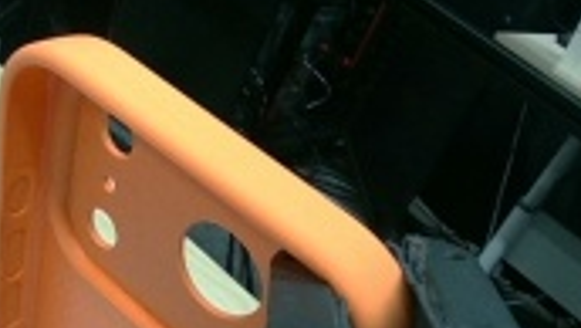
Seen from the camera, pixel (322,72) lies at a depth of 2.1 metres.
Of the two, pixel (528,99) and pixel (437,224), the one nearest the camera is pixel (528,99).
Ranking pixel (153,285) and pixel (349,153) by depth, the farther comes out as pixel (349,153).
Pixel (190,59) sits 1.7 metres from the camera.
The picture puts pixel (86,8) at a depth of 1.6 metres.
The distance from pixel (86,8) to pixel (528,99) is 1.0 metres.
